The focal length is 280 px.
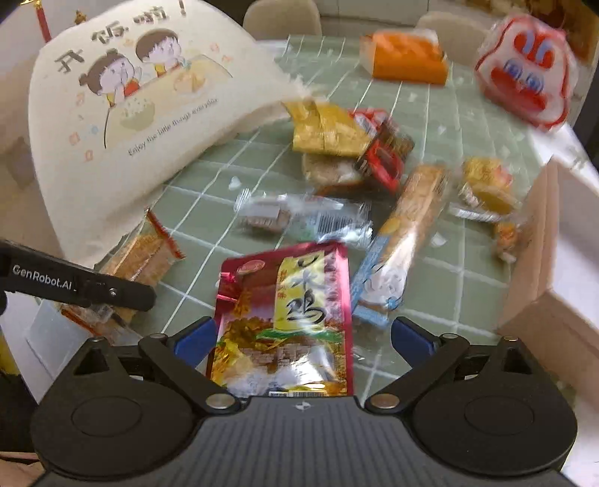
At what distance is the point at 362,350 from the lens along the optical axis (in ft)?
0.59

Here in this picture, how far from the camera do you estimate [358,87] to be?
401 millimetres

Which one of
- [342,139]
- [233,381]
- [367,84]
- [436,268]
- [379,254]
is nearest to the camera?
[233,381]

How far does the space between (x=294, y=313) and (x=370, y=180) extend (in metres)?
0.13

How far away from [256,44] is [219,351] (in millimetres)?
365

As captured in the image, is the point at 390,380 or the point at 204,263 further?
the point at 204,263

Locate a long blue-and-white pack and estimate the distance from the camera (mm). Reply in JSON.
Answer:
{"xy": [404, 239], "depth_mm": 189}

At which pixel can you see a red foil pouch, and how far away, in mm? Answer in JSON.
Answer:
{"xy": [288, 311], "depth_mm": 174}

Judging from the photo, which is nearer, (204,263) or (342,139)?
(204,263)

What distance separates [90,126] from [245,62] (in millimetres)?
206

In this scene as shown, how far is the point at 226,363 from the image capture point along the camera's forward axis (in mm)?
166

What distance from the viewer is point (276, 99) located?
0.33 meters

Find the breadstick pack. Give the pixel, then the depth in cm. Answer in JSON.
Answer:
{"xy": [142, 255], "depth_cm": 17.6}

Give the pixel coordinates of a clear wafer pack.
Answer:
[299, 217]

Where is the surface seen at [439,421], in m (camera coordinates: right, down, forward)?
(0.028, 0.035, 0.045)

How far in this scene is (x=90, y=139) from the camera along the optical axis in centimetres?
20.4

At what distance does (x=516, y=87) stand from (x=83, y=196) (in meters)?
0.68

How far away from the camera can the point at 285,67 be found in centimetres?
47.2

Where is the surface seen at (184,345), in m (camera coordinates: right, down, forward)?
(-0.046, 0.036, 0.097)

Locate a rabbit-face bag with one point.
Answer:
(524, 86)

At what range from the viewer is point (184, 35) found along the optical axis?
236 millimetres

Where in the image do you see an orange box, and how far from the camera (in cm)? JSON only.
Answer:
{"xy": [404, 56], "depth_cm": 38.0}

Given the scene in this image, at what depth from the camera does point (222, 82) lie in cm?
28.2
